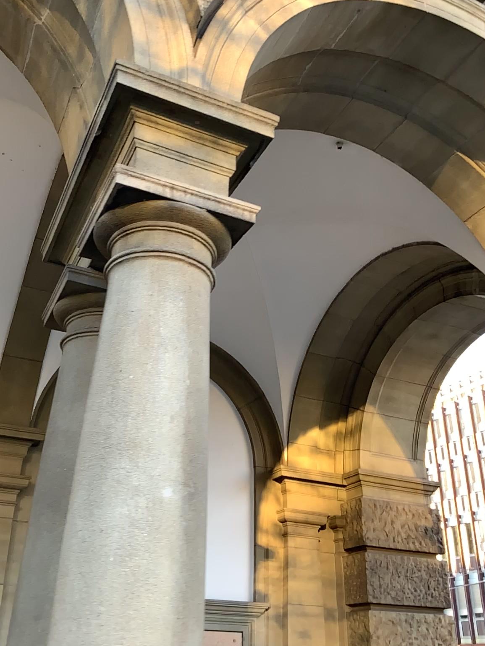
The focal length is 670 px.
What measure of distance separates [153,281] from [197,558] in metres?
0.82

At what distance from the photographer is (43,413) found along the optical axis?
105 inches

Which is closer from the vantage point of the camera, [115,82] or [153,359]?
[153,359]

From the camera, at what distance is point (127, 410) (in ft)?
6.21

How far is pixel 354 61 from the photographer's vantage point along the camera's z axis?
3.80 meters

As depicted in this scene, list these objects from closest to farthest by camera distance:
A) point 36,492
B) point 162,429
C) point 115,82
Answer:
point 162,429, point 115,82, point 36,492

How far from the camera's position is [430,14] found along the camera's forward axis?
3.50m

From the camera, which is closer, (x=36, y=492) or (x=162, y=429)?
(x=162, y=429)

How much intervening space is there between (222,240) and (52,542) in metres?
1.19

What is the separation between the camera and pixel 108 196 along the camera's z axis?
2.20 m

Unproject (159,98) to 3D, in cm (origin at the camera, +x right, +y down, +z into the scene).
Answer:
(-29, -78, 228)

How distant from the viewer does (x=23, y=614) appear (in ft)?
7.34

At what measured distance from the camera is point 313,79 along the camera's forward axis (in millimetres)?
3887

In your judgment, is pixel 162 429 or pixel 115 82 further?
pixel 115 82

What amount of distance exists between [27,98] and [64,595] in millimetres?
3277

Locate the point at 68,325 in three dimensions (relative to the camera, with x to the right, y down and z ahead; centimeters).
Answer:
(-74, 1, 281)

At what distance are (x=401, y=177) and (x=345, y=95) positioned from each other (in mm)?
839

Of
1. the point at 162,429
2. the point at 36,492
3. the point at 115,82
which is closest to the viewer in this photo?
the point at 162,429

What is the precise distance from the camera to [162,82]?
230 cm

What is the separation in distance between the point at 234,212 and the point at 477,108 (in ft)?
8.08

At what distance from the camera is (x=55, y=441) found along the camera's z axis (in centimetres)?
253

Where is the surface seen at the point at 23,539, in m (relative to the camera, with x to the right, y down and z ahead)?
(-0.78, 0.77, 2.40)

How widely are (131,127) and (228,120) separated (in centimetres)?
35
